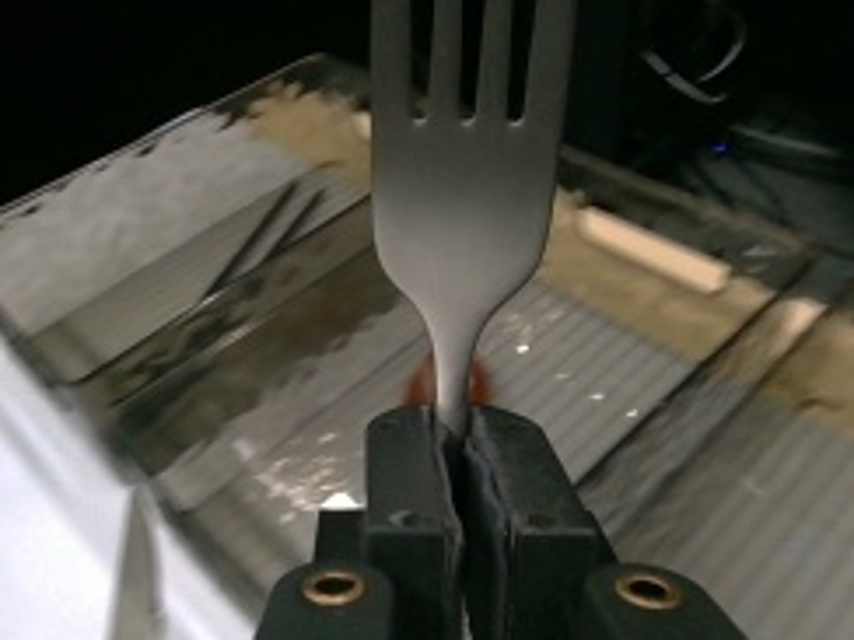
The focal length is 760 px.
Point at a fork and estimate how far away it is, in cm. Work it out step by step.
Location: (460, 169)
Endpoints: (372, 213), (551, 213)
Apparent size = 551 − 372 = 179 px
True size ≈ 2.2 cm
Distance from the camera = focal length × true size / apparent size = 760 × 2.2 / 179 = 9.3 cm
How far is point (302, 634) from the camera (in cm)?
6.2
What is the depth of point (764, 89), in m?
1.558
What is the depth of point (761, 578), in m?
0.297
